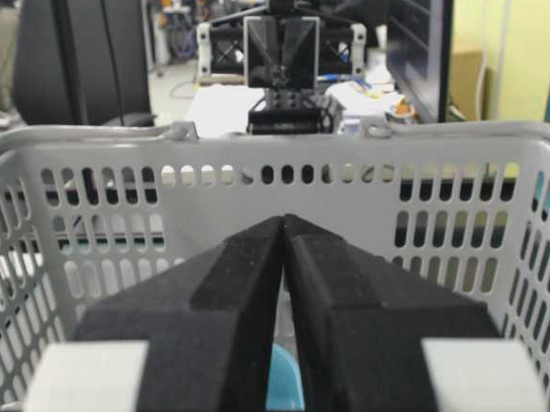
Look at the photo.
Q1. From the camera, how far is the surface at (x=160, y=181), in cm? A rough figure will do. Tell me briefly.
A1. The surface at (x=160, y=181) sits 39 cm from the camera.

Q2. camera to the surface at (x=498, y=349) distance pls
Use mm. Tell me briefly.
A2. The surface at (x=498, y=349) is at a depth of 78 mm.

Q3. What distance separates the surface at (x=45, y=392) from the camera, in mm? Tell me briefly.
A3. Seen from the camera, the surface at (x=45, y=392) lies at a depth of 78 mm.

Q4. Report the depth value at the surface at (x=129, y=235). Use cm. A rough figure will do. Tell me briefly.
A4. From the viewpoint of this photo, the surface at (x=129, y=235) is 41 cm away.

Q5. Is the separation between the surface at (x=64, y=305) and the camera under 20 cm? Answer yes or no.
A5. no

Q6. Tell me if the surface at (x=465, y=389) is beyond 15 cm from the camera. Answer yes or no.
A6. no

